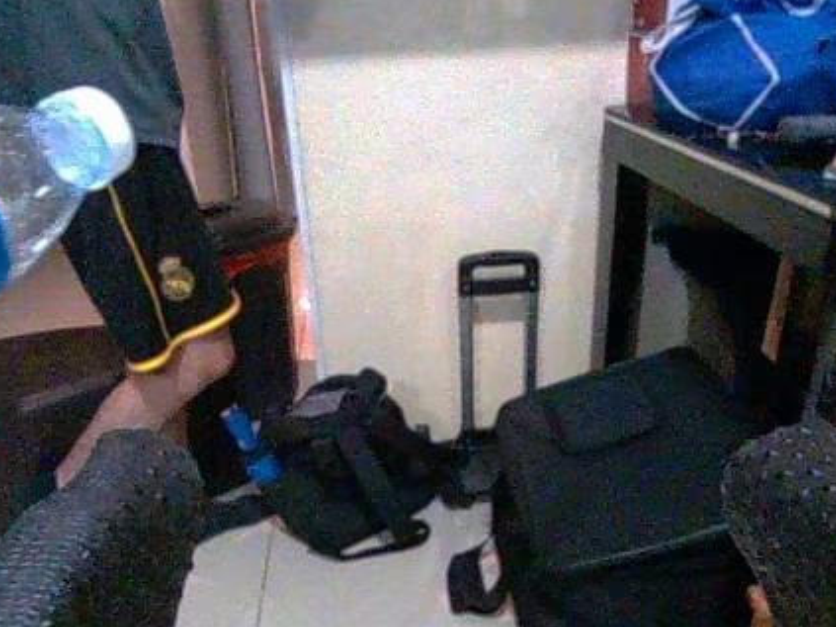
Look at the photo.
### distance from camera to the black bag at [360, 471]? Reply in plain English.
It's about 4.0ft away.

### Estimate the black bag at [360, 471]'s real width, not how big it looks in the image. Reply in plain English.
I'd estimate 0.8ft.

